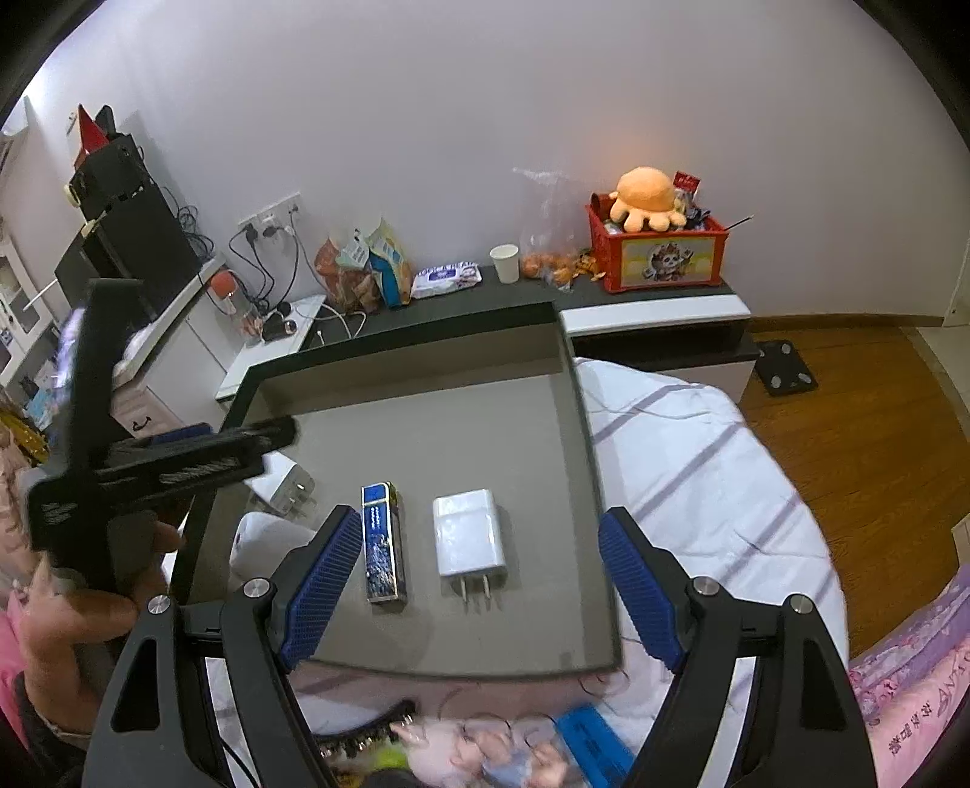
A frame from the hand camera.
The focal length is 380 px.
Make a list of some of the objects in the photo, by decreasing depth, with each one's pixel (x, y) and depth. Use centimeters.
black bathroom scale: [781, 369]; 102.2 cm
white wipes package: [451, 277]; 97.7 cm
blue snack bag: [392, 271]; 90.9 cm
white paper cup: [505, 257]; 90.1 cm
clear plastic bag: [551, 241]; 88.7 cm
red storage box: [648, 259]; 76.7 cm
orange octopus plush: [643, 195]; 68.4 cm
gray rectangular tray: [491, 400]; 28.6 cm
white power adapter: [468, 542]; 19.6 cm

